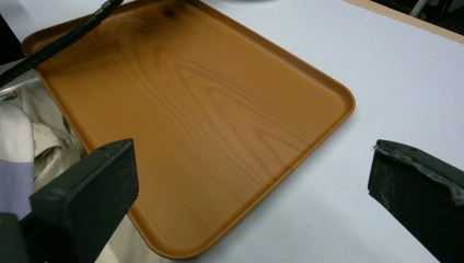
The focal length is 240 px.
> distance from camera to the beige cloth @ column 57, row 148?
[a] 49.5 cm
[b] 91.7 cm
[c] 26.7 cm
[c]
